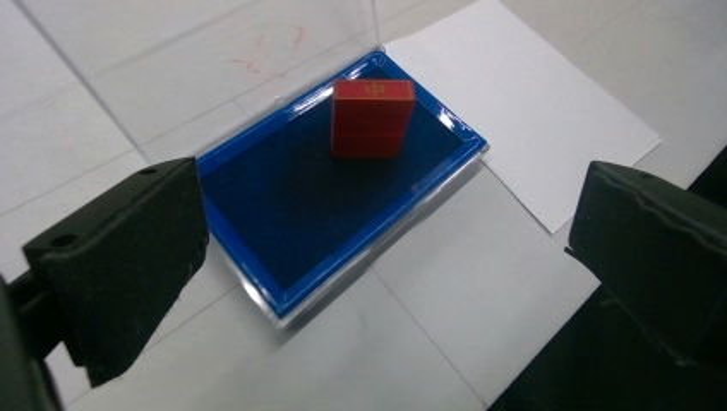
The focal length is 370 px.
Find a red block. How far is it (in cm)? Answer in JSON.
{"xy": [372, 101], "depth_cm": 14.5}
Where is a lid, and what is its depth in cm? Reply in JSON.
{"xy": [191, 65], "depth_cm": 16.8}
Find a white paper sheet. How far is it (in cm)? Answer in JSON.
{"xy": [554, 124], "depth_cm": 22.0}
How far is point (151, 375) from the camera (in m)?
0.147
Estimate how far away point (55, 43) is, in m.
0.124
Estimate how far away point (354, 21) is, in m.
0.214
